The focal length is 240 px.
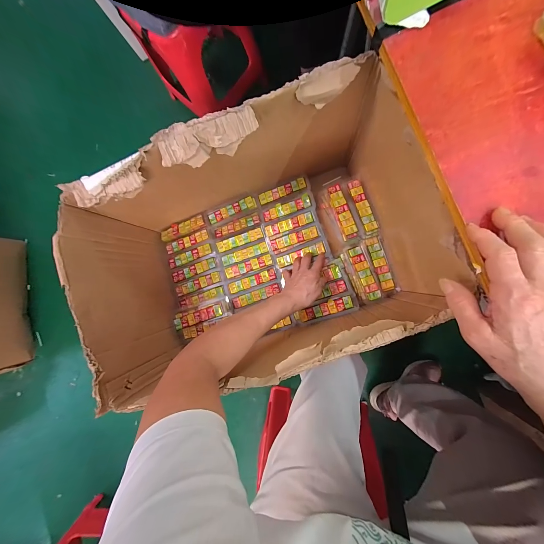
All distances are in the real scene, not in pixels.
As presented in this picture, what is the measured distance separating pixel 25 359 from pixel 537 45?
1.918 meters

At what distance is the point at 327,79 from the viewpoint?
0.318 meters

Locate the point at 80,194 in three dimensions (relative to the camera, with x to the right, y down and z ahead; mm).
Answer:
(-300, -121, 370)

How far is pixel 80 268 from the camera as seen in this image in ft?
1.278

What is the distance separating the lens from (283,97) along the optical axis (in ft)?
1.082

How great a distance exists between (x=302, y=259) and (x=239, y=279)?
178mm

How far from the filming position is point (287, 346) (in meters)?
0.462

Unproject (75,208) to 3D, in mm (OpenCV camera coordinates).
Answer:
(-330, -107, 396)

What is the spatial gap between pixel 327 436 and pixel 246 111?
52.0 centimetres

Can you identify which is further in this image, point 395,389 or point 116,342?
point 395,389

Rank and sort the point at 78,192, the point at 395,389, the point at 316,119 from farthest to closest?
the point at 395,389 > the point at 316,119 > the point at 78,192

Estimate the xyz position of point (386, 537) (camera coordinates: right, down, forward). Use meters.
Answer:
(0.103, 0.240, 0.213)

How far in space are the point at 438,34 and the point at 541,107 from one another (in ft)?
0.407

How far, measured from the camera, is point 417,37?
0.246 meters

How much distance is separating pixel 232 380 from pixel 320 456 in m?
0.206

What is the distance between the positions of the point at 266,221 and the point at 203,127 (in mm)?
283

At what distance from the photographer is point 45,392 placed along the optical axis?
1188mm

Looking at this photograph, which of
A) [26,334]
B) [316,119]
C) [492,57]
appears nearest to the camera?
[492,57]

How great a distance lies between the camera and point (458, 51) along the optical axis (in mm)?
239

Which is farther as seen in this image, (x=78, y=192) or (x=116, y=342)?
(x=116, y=342)

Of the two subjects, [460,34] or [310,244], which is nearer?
[460,34]

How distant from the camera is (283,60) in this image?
0.797 meters

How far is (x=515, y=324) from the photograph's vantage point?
0.187 meters
